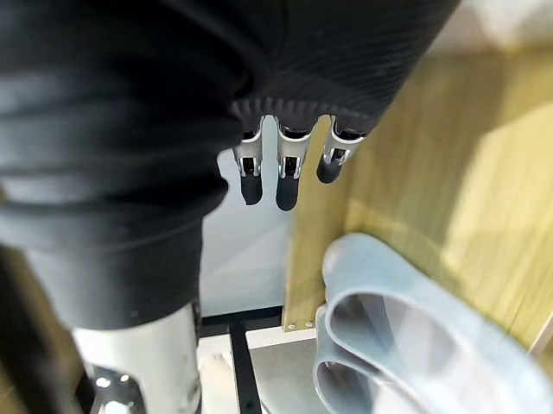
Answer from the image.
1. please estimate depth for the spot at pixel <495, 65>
Estimated at 13.4 cm.
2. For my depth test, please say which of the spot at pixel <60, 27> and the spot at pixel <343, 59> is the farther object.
The spot at pixel <343, 59>, I'd say.
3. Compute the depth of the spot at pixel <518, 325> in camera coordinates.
15.1 cm or so.
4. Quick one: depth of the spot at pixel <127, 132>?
The camera is 4.0 cm from the spot at pixel <127, 132>.
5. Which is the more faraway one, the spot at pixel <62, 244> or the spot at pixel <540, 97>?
Probably the spot at pixel <540, 97>.
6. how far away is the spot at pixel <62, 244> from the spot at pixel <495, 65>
Approximately 19.9 cm.
